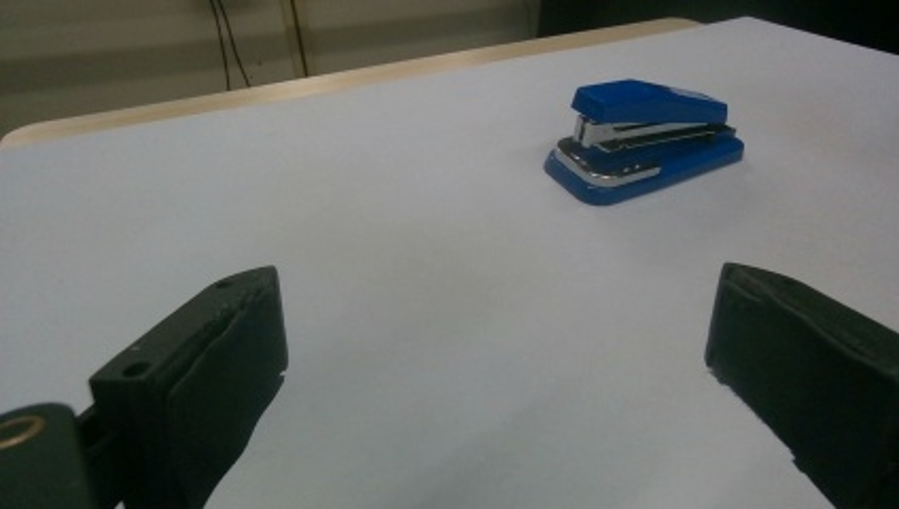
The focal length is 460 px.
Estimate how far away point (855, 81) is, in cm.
41.8
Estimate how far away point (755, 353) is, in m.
0.079
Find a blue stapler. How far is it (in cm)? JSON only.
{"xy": [654, 136], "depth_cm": 27.9}
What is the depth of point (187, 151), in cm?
30.9
